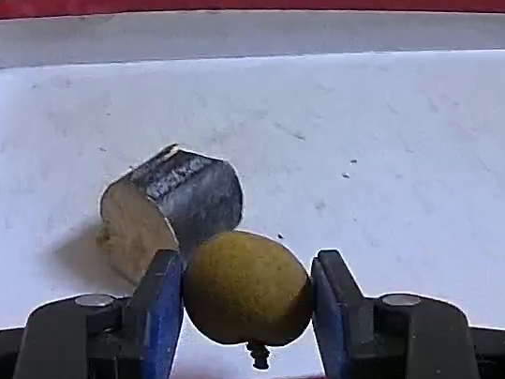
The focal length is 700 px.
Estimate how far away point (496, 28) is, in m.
0.343
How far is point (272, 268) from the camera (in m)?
0.141
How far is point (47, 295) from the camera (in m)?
0.207
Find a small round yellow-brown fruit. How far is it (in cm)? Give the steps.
Location: (245, 289)
Opposite edges: (228, 344), (270, 240)
Apparent size = √((270 − 228)² + (344 − 240)²) = 112 px
Real size ≈ 2.4 cm
Depth = focal length × real size / apparent size = 700 × 2.4 / 112 = 15.0 cm
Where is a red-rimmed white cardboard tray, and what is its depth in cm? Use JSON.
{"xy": [468, 141], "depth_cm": 28.4}
